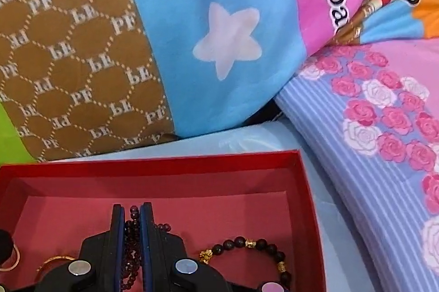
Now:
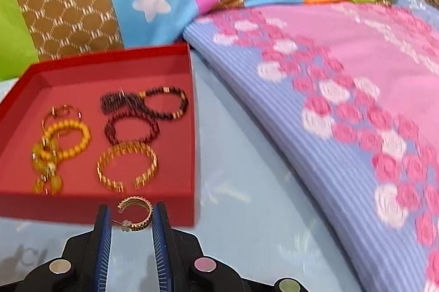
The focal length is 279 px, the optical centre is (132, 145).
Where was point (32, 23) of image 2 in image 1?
out of view
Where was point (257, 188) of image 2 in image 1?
out of view
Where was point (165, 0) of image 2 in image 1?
[252, 36]
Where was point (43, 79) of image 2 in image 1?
[27, 186]
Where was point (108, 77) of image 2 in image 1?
[147, 198]
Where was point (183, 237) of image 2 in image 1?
on the gripper
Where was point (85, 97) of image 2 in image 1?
hidden
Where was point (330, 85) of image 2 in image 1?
out of view
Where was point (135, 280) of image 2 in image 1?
out of view
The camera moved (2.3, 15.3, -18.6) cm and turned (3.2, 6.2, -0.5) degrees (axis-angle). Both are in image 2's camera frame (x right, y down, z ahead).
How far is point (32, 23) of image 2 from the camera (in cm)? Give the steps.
In image 1: out of view, so can't triangulate
Depth by eye ≈ 39.0 cm
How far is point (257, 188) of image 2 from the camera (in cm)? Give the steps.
In image 1: out of view, so can't triangulate
Depth by eye ≈ 22.5 cm
